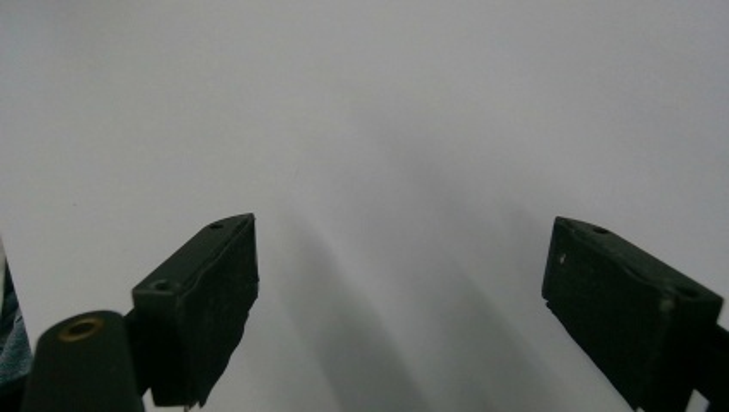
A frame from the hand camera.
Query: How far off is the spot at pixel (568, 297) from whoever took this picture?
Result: 0.091 m
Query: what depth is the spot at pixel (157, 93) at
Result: 0.179 m
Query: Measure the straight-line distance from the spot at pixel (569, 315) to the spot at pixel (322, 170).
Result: 0.102 m
